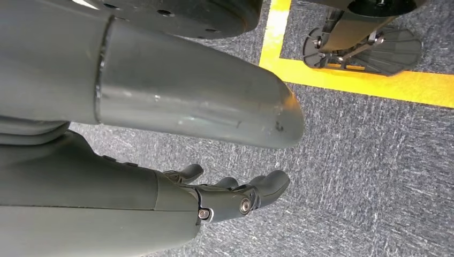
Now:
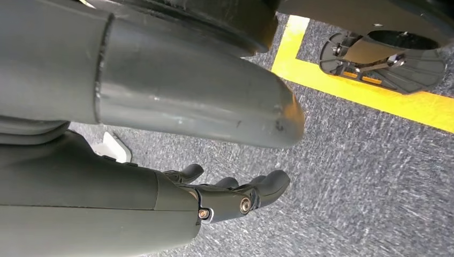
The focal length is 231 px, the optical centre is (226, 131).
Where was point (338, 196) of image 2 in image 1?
[342, 186]
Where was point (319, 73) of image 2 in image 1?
[305, 68]
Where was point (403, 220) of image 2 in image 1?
[409, 199]
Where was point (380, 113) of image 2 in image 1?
[368, 97]
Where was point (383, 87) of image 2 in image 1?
[367, 72]
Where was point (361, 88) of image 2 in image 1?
[347, 77]
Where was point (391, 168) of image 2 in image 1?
[388, 150]
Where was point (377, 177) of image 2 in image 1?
[376, 161]
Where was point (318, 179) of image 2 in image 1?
[319, 172]
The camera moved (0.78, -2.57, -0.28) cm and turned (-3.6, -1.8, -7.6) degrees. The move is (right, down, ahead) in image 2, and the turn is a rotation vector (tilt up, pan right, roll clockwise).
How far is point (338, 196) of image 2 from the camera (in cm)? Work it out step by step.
Match in image 1: (342, 186)
Lens distortion: small
With the camera's turn undone = (342, 186) rotated by (3.6, 1.8, 7.6) degrees = (342, 187)
Shift in y = 187 - 196 = -9 px, too small to triangulate
Estimated depth ≈ 61.6 cm
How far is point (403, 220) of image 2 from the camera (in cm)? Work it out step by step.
Match in image 1: (409, 199)
Lens distortion: small
With the camera's turn undone = (409, 199) rotated by (3.6, 1.8, 7.6) degrees = (407, 209)
Shift in y = 209 - 220 = -11 px
Pixels from centre = 209 - 131 = 78 px
Depth = (focal length · move down - pixels from centre · move ahead) / shift = (231 · (-2.57) - 78 · (-0.28)) / (-11) = (-593.67 - (-21.84)) / (-11) = -571.83 / (-11) = 52.0 cm
